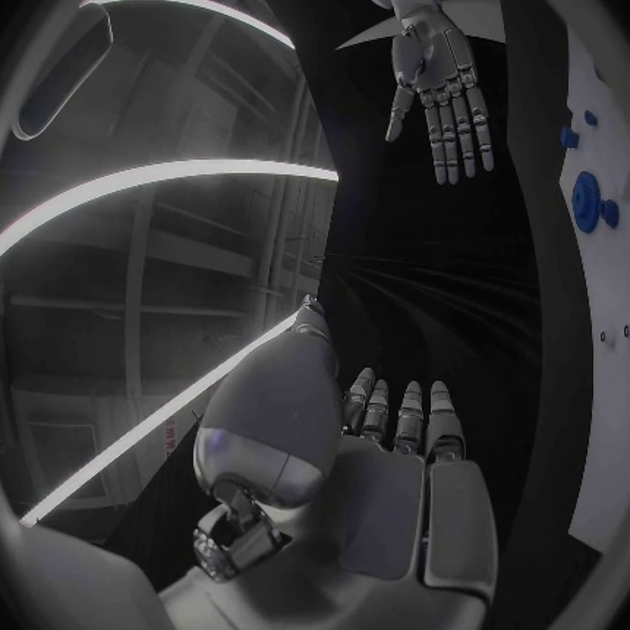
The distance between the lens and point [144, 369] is 170 centimeters.
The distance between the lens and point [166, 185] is 151 centimeters.
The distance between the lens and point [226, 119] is 177 centimeters.
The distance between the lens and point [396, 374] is 80 centimeters.
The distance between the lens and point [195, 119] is 153 centimeters.
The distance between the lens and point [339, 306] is 116 centimeters.
